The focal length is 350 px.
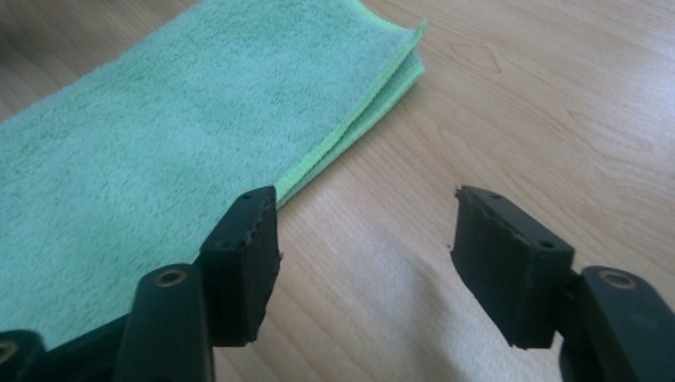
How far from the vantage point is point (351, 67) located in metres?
0.17

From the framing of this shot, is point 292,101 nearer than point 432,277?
No

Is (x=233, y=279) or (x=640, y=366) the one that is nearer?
(x=640, y=366)

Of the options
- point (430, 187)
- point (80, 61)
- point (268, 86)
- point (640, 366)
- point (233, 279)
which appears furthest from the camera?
point (80, 61)

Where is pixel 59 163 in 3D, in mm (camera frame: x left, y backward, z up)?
(125, -155, 12)

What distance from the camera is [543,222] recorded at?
0.14m

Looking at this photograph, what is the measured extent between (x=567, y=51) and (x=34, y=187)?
26.6cm

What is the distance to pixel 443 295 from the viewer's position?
128mm

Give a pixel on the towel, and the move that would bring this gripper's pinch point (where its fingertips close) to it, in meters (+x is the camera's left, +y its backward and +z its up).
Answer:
(159, 126), offset (0.092, -0.051, 0.037)

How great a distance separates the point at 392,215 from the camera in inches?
5.67

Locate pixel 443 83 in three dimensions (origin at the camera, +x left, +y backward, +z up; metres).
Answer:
(-0.054, -0.176, 0.055)

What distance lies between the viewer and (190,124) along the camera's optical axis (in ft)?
0.53

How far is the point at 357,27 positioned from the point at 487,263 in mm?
144

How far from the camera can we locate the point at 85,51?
0.20 meters

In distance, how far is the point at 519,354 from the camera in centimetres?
11.8

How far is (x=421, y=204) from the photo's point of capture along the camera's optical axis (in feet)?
0.48

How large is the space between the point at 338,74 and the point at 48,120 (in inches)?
5.58

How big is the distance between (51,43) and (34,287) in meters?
0.16
